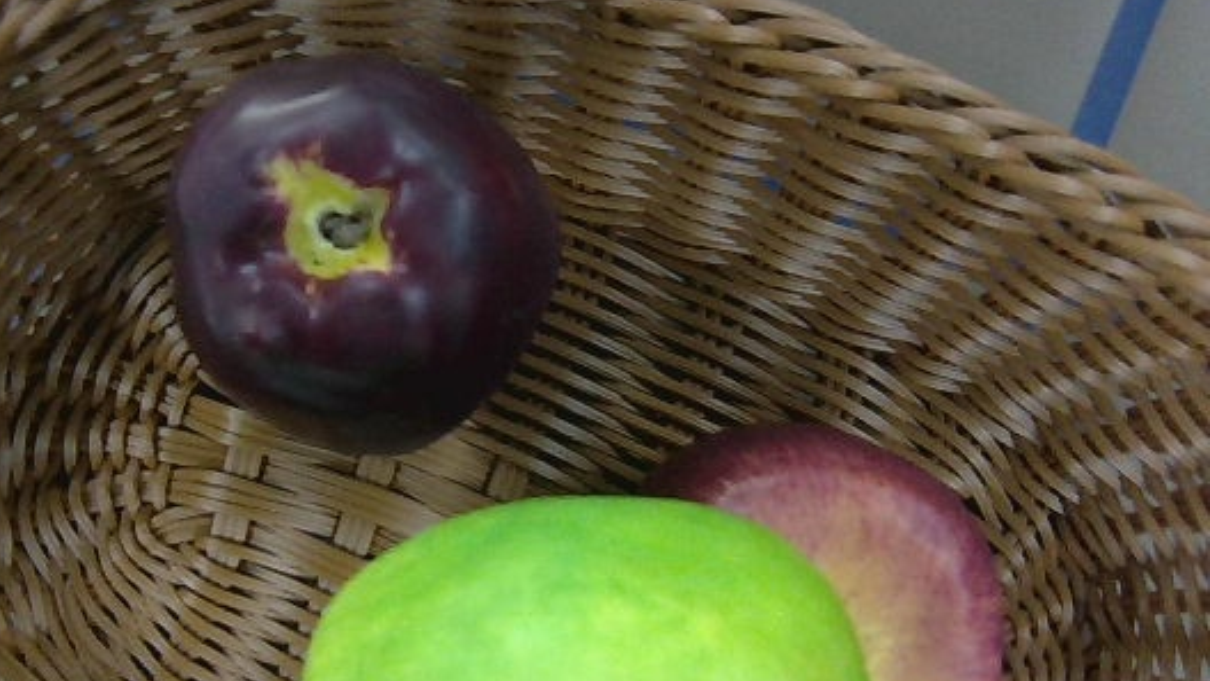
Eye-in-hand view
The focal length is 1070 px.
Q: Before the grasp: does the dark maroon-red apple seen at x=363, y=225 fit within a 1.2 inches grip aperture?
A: No.
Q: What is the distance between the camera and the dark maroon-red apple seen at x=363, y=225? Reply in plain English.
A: I'd estimate 6.9 inches.
